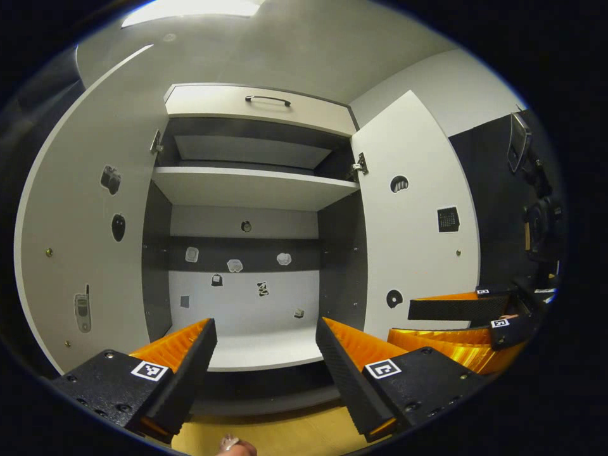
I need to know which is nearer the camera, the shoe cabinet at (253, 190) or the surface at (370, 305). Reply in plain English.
Checking the shoe cabinet at (253, 190) against the surface at (370, 305), the one with less depth is the surface at (370, 305).
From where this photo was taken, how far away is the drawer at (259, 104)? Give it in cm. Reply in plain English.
Looking through the camera, the drawer at (259, 104) is about 39.8 cm away.
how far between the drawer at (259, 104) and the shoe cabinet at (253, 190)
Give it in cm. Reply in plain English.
The estimated distance from the shoe cabinet at (253, 190) to the drawer at (259, 104) is 25.0 cm.
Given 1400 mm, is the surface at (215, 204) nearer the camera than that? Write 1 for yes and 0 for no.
1
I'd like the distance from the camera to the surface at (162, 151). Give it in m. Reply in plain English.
The surface at (162, 151) appears at a camera distance of 0.333 m.
